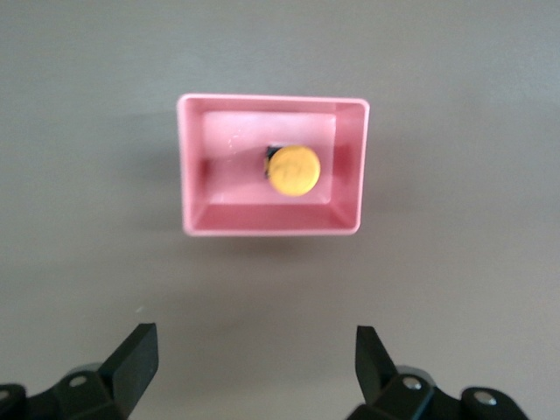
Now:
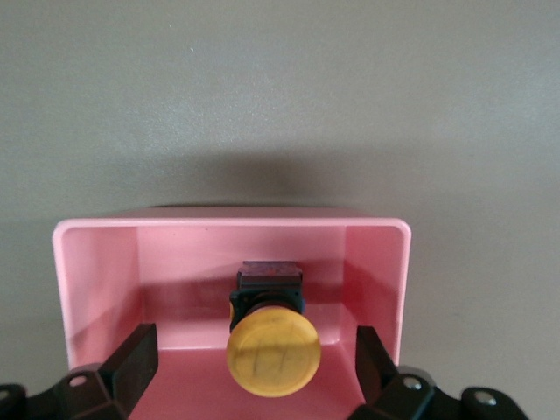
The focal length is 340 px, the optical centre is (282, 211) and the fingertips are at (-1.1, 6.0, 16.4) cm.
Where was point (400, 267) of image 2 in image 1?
[363, 131]
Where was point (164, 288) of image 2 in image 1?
[219, 161]
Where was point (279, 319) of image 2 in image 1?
[297, 150]
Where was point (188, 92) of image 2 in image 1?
[236, 31]
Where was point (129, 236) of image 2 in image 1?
[201, 122]
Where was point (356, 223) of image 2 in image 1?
[340, 101]
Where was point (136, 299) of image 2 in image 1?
[203, 166]
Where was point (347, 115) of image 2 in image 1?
[337, 49]
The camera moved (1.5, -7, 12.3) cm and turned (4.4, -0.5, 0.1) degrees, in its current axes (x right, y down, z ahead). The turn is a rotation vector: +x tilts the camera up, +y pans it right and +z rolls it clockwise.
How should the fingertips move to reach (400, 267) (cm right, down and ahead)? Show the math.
Same point in image 1: (363, 131)
Lens distortion: small
Corrected for the turn = (363, 131) rotated by (-4.4, 0.5, -0.1) degrees = (365, 158)
Disparity in y = 158 − 267 = -109 px
Pixels from centre = 158 − 211 = -53 px
Depth = (focal length × move down − pixels from centre × move ahead) / disparity = (340 × (-7) − (-53) × 12.3) / (-109) = (-2380 − (-651.9)) / (-109) = -1728.1 / (-109) = 15.9 cm
Right of the camera = (x − centre x) × depth / focal length = (400 − 282) × 15.9 / 340 = 5.5 cm
Down from the camera = (y − centre y) × depth / focal length = (267 − 211) × 15.9 / 340 = 2.6 cm
From the fingertips = (right, down, depth) − fingertips = (5.5, 2.6, 15.9) − (-1.1, 6.0, 16.4) = (6.6, -3.4, -0.5) cm
Between the fingers? no
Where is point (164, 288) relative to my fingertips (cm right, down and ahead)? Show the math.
Same point in image 1: (219, 161)
Lens distortion: small
Corrected for the turn = (219, 161) rotated by (-4.4, 0.5, -0.1) degrees = (223, 188)
Disparity in y = 188 − 288 = -100 px
Pixels from centre = 188 − 211 = -23 px
Depth = (focal length × move down − pixels from centre × move ahead) / disparity = (340 × (-7) − (-23) × 12.3) / (-100) = (-2380 − (-282.9)) / (-100) = -2097.1 / (-100) = 21.0 cm
Right of the camera = (x − centre x) × depth / focal length = (164 − 282) × 21.0 / 340 = -7.3 cm
Down from the camera = (y − centre y) × depth / focal length = (288 − 211) × 21.0 / 340 = 4.8 cm
From the fingertips = (right, down, depth) − fingertips = (-7.3, 4.8, 21.0) − (-1.1, 6.0, 16.4) = (-6.2, -1.2, 4.6) cm
Between the fingers? no
